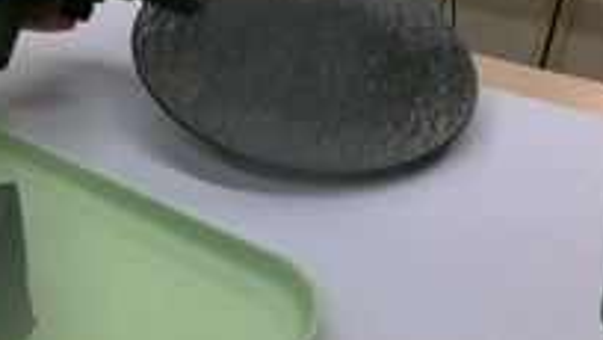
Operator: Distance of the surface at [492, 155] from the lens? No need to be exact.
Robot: That's 37 cm.
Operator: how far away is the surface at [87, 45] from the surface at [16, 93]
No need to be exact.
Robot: Roughly 9 cm.
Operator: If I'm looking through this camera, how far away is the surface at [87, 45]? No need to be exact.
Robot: 48 cm, roughly.
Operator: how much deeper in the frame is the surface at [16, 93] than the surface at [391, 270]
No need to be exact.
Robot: I'd say 12 cm.
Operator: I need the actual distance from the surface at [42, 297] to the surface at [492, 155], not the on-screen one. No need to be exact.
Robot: Just about 25 cm.
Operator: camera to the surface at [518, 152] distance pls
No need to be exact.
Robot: Roughly 37 cm from the viewpoint.
